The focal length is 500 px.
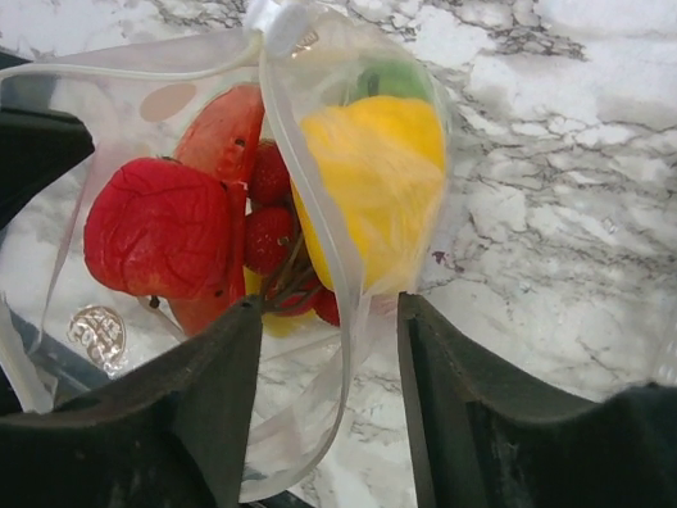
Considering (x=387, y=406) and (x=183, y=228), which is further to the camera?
(x=387, y=406)

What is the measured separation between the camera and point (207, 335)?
4.34 inches

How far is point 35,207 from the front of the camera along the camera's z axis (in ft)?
1.533

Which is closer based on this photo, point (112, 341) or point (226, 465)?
point (226, 465)

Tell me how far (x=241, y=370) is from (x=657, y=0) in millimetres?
375

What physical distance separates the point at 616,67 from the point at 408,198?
22.2cm

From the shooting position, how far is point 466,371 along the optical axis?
8.6 centimetres

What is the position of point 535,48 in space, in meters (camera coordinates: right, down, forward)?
(0.140, -0.147, 0.349)

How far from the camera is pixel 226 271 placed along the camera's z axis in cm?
22.8

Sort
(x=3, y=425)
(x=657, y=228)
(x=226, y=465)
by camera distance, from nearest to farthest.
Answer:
(x=3, y=425)
(x=226, y=465)
(x=657, y=228)

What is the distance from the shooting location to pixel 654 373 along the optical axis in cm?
31.0

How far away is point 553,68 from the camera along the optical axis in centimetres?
34.5

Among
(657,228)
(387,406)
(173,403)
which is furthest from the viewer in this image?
(387,406)

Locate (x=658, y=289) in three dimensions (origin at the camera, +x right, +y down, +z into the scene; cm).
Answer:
(20.8, 2.3, 31.9)

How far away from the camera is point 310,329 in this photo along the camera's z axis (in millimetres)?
385

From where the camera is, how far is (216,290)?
0.743 feet

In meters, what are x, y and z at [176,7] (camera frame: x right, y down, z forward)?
(-0.142, -0.216, 0.435)

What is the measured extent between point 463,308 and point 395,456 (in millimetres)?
117

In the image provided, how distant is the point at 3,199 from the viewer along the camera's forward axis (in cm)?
17.2

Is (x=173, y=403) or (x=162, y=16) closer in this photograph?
(x=173, y=403)

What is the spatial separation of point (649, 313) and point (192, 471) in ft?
1.073

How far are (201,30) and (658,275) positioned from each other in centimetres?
40.0

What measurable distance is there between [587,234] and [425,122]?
0.174m
